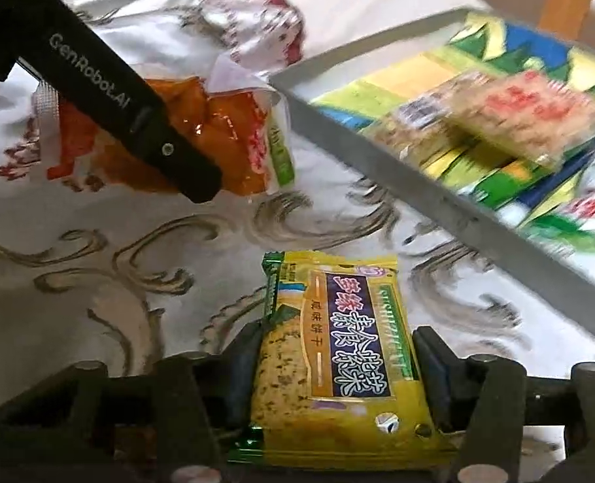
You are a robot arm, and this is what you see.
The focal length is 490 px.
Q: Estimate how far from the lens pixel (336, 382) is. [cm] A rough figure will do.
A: Roughly 12 centimetres.
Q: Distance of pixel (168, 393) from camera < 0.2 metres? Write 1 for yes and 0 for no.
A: 1
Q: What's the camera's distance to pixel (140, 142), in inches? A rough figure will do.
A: It's 6 inches away.
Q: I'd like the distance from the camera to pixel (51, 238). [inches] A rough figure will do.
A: About 9 inches.
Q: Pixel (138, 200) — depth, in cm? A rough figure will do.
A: Roughly 26 centimetres.
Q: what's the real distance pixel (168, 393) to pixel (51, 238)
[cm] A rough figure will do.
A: approx 17 centimetres
